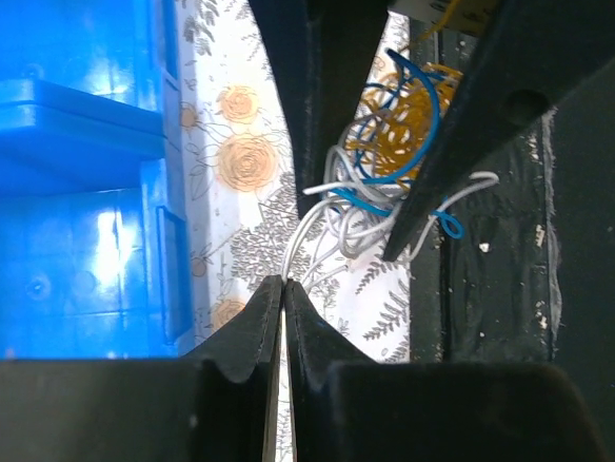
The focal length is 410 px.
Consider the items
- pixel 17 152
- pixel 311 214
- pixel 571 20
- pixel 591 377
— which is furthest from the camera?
pixel 591 377

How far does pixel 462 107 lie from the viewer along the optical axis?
0.09 metres

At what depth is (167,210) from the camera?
0.22m

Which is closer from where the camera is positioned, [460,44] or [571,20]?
[571,20]

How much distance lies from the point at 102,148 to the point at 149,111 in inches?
1.41

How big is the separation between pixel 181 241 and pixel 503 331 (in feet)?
0.69

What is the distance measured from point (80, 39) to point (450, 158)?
0.975ft

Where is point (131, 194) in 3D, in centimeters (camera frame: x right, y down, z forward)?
(-12.0, -2.5, 27.6)

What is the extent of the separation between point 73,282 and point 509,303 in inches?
11.38

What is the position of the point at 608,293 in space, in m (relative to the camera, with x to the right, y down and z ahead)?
(0.188, 0.039, 0.264)

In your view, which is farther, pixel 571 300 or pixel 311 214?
pixel 571 300

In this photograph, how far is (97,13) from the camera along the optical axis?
0.29 m

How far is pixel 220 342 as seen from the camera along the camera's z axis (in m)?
0.09

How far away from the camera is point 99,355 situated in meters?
0.27

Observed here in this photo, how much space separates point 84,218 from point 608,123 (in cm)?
35.2

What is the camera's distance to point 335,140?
5.38 inches

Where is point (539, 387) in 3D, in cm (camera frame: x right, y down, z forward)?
(1.9, 1.3, 3.4)

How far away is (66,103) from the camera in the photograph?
181 mm

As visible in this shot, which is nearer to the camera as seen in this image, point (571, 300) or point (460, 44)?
point (571, 300)

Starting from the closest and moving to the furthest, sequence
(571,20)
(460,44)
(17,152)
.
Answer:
(571,20) < (17,152) < (460,44)

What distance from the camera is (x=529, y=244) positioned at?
271mm

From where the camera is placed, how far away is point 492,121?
0.09m

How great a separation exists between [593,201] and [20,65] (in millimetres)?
403
